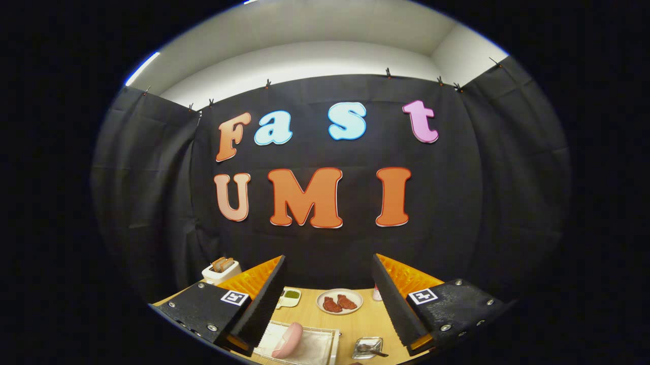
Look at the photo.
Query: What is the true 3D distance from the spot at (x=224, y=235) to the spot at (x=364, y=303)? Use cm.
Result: 83.9 centimeters
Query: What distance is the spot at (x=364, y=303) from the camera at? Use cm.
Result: 51.0 centimeters
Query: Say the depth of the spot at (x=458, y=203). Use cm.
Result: 61.5 centimeters
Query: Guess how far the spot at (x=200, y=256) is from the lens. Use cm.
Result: 75.4 centimeters
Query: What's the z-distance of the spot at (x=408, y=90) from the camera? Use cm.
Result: 66.0 centimeters
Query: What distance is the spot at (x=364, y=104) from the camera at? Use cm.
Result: 69.3 centimeters
